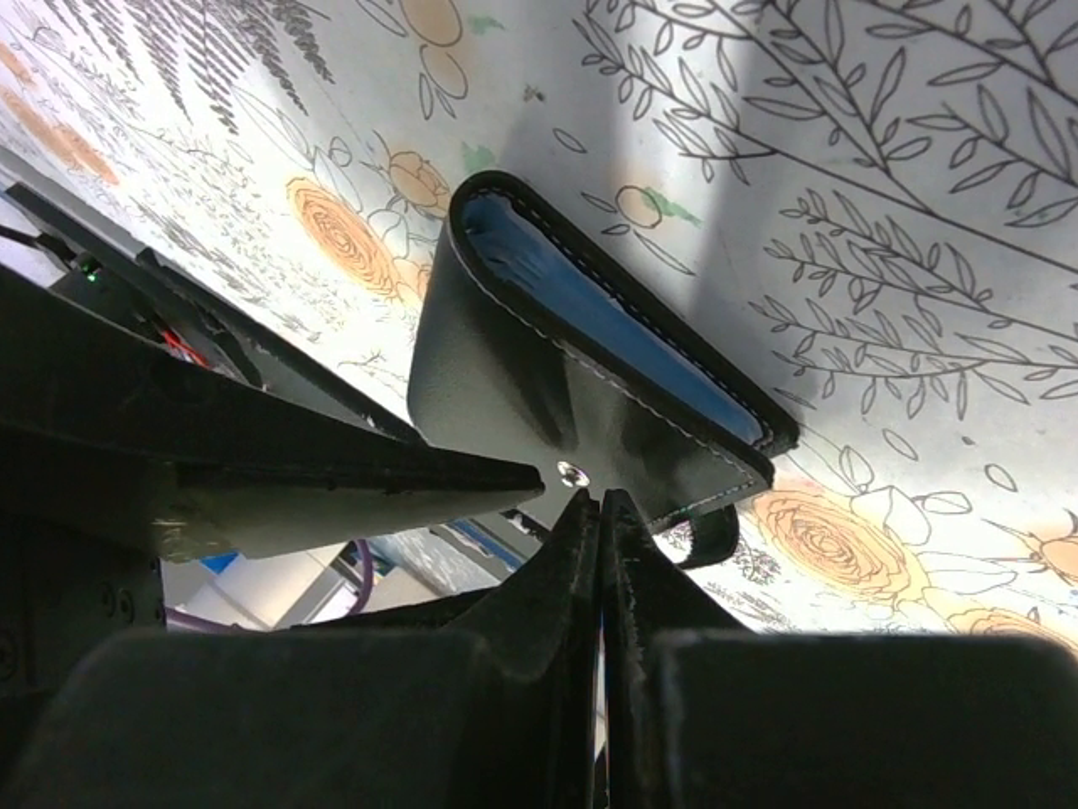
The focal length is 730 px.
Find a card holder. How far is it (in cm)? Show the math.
Pixel: (571, 383)
Endpoints: (433, 274), (709, 513)
Size in the image = sqrt((709 - 433)^2 + (513 - 274)^2) = 365 px
True size ≈ 7.1 cm
Depth = focal length * true size / size in the image = 730 * 7.1 / 365 = 14.2 cm
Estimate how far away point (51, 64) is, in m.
0.235
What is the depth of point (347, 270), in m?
0.212
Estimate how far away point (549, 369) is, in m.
0.133
